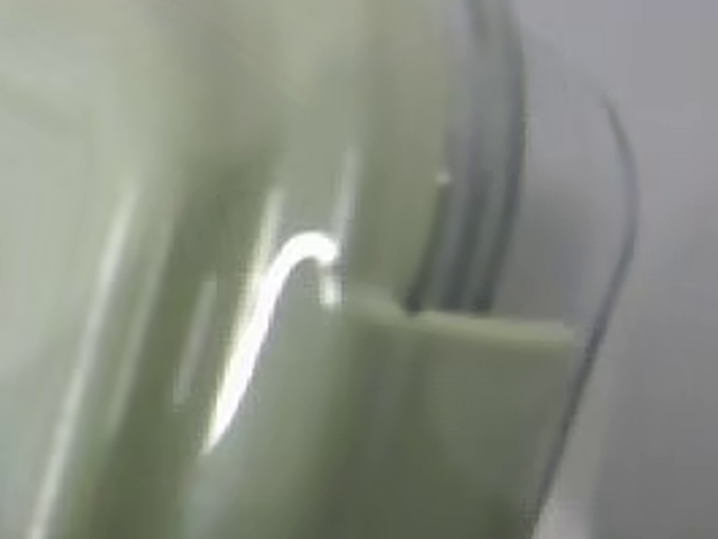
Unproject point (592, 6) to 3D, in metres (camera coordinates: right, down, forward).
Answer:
(0.022, -0.025, 0.136)

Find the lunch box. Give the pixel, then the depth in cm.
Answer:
[150, 385], 9.2 cm

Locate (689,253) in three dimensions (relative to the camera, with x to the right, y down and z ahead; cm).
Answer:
(2.9, -0.1, 12.6)

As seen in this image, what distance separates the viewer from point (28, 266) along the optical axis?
0.321ft

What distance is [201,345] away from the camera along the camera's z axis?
0.301 feet

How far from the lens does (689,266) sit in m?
0.13

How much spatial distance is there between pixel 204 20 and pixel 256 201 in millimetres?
13

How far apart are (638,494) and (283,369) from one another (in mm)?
50

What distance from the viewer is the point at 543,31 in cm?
13.9

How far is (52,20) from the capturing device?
0.10 metres

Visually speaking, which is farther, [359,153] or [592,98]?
[592,98]

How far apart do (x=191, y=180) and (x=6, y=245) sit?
19mm

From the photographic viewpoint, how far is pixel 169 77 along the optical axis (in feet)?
0.30

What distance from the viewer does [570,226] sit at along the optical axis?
0.13 metres

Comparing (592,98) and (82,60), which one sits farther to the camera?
(592,98)

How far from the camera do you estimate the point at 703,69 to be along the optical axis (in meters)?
0.13

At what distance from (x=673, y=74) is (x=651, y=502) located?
0.04 metres
